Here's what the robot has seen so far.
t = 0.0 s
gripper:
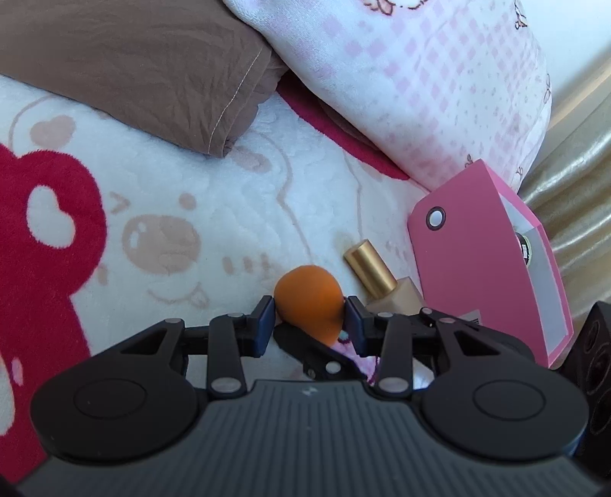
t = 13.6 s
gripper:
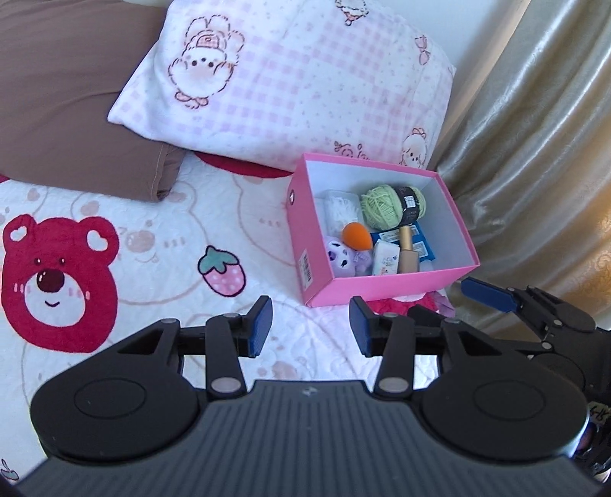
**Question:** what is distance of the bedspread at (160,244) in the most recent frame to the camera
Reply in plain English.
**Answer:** About 37.7 cm from the camera.

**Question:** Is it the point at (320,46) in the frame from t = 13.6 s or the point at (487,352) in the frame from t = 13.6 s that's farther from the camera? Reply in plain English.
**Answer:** The point at (320,46) in the frame from t = 13.6 s sits farther back.

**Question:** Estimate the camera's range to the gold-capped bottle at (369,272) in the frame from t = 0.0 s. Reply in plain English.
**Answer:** Maybe 21.5 cm.

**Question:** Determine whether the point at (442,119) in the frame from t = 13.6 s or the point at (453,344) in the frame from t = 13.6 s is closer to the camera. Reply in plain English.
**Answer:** The point at (453,344) in the frame from t = 13.6 s.

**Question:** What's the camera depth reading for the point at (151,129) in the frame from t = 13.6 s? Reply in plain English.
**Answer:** It's about 35.8 cm away.

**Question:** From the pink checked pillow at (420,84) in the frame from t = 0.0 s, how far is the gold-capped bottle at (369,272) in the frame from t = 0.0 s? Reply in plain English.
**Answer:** About 18.2 cm.

